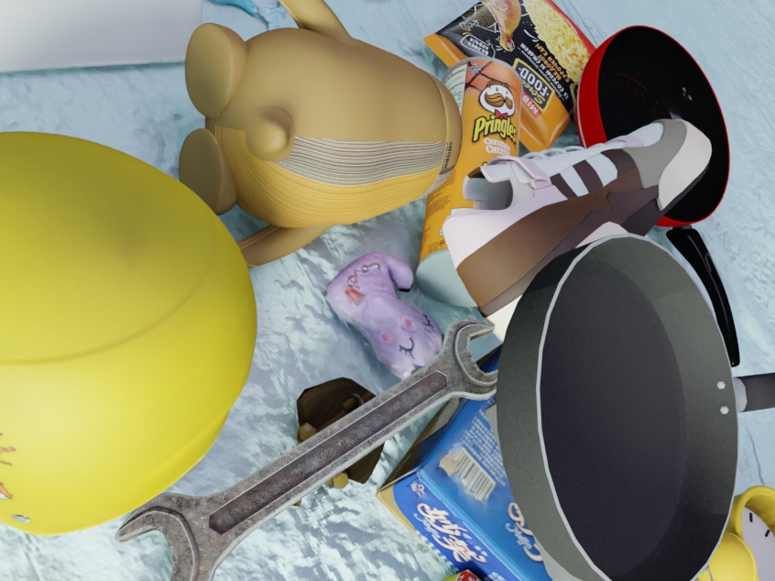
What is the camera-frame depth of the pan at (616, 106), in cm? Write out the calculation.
Edges: (575, 110), (739, 354)
Actual size across the line of sight ≈ 29.9 cm
Size in pixels = √((739 − 575)² + (354 − 110)²) = 294 px
Focal length ≈ 840 px
Distance from the camera = focal length × actual size / size in pixels = 840 × 29.9 / 294 = 85.4 cm
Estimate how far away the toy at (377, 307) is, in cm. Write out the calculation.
Edges: (348, 264), (434, 357)
Actual size across the line of sight ≈ 9.4 cm
Size in pixels = √((434 − 348)² + (357 − 264)²) = 127 px
Distance from the camera = focal length × actual size / size in pixels = 840 × 9.4 / 127 = 62.2 cm
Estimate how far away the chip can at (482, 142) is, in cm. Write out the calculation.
Edges: (488, 57), (452, 305)
Actual size across the line of sight ≈ 21.2 cm
Size in pixels = √((488 − 452)² + (305 − 57)²) = 251 px
Distance from the camera = focal length × actual size / size in pixels = 840 × 21.2 / 251 = 70.9 cm
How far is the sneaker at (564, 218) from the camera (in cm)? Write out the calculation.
Edges: (464, 289), (691, 124)
Actual size across the line of sight ≈ 21.2 cm
Size in pixels = √((691 − 464)² + (289 − 124)²) = 281 px
Distance from the camera = focal length × actual size / size in pixels = 840 × 21.2 / 281 = 63.4 cm
